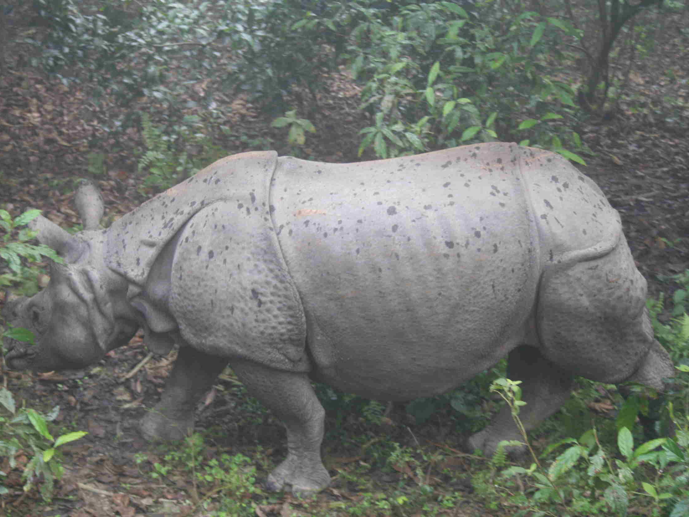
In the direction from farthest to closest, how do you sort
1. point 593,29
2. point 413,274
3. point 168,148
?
point 593,29 → point 168,148 → point 413,274

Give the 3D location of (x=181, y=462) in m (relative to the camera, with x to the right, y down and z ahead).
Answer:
(-1.01, 1.26, 5.01)

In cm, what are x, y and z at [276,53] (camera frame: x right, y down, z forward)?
(-62, -187, 738)

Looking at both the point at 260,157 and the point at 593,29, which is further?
the point at 593,29

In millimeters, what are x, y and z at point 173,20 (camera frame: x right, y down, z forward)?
(-1514, -2105, 7156)

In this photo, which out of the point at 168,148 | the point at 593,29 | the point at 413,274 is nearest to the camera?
the point at 413,274

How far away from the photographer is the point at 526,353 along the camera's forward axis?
5.14 meters

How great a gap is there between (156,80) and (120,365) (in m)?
2.83

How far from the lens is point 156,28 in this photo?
737 centimetres

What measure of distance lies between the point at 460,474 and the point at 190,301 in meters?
2.04

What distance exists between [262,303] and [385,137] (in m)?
2.88

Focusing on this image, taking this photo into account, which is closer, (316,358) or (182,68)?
(316,358)

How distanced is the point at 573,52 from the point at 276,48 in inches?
185

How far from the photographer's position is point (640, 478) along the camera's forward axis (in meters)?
4.81

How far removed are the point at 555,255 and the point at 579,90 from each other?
206 inches

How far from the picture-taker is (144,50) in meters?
7.84

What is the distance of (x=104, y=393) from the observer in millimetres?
5758

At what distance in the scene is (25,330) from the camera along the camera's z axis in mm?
4600

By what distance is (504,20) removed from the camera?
7.37m

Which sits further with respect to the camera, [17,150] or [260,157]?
[17,150]

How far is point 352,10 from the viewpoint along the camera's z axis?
7096mm

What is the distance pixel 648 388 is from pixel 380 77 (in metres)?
3.09

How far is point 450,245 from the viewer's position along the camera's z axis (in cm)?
433
